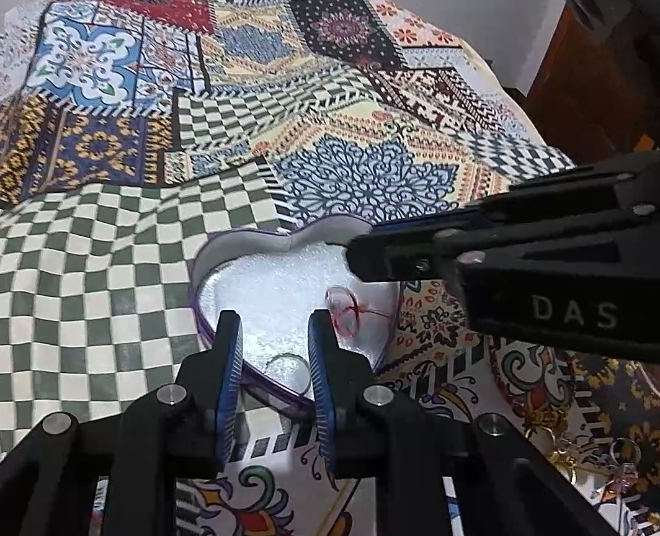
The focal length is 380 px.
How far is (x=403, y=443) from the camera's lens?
0.223 feet

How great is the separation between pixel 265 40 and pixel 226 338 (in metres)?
0.545

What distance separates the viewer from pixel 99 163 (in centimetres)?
25.7

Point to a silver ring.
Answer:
(286, 360)

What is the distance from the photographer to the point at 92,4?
317mm

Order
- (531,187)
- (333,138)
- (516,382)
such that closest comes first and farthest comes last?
(531,187)
(516,382)
(333,138)

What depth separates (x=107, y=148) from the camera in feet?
0.902

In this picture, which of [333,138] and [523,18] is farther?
[523,18]

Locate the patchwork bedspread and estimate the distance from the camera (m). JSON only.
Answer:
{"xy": [77, 274], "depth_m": 0.175}

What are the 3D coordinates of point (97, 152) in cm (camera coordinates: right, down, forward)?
(-19.5, -9.5, 26.9)

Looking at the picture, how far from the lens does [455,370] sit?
0.169 m

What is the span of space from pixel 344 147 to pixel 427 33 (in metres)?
0.436

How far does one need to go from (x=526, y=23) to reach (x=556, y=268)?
2159 mm

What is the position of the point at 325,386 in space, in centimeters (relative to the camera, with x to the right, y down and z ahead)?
(0.0, 2.9, 8.9)

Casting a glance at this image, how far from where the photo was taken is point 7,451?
0.118 m

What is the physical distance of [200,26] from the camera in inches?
17.57

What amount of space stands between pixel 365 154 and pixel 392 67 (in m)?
0.329

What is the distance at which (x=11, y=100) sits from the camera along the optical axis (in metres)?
0.251

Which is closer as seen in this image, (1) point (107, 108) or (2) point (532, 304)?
(2) point (532, 304)
